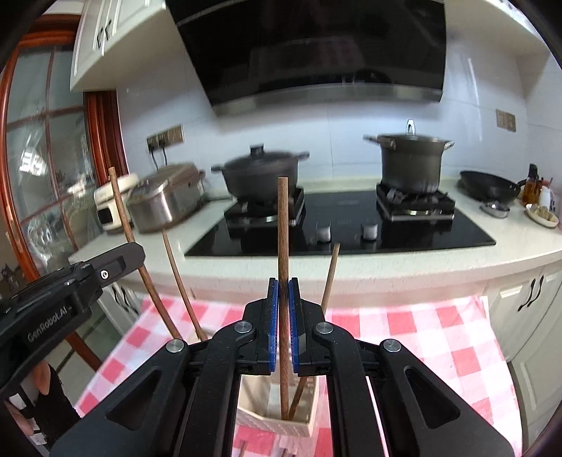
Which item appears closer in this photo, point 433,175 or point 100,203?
point 433,175

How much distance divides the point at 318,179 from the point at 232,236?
1.600ft

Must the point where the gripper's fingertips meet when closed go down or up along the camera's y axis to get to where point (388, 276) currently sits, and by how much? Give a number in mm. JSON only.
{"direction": "down", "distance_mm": 40}

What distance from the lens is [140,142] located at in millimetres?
955

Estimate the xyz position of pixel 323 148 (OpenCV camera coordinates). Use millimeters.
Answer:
(167, -341, 828)

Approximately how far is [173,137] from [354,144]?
0.85 m

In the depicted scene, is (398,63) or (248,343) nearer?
(248,343)

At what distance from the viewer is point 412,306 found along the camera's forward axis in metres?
0.37

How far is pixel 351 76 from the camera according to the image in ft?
1.87

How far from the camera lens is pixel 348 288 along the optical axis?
366 millimetres

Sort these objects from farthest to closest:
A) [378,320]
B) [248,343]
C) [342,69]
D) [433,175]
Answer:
1. [342,69]
2. [433,175]
3. [378,320]
4. [248,343]

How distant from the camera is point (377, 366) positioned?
0.210 ft

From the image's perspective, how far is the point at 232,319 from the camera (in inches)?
16.91

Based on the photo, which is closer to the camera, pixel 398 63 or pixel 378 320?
pixel 378 320

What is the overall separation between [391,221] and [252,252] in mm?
365

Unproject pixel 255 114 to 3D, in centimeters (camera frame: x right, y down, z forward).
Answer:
(-11.2, -49.3, 81.0)

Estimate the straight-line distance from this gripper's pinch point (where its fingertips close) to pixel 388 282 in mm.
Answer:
290

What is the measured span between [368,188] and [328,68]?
1.567 ft

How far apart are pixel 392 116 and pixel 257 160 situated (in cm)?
59.7

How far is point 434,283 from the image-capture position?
329 mm

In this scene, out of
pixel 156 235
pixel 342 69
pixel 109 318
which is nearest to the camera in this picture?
pixel 342 69

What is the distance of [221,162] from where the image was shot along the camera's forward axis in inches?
36.81

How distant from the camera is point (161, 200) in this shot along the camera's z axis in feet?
2.19

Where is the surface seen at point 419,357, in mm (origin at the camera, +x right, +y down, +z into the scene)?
(230, 209, 266)

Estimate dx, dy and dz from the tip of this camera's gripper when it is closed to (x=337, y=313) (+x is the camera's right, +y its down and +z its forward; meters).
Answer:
(0.110, 0.126, 0.277)

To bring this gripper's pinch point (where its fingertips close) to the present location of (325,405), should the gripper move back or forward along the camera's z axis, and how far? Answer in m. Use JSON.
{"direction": "forward", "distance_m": 0.107}

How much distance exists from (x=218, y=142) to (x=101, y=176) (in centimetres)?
79.4
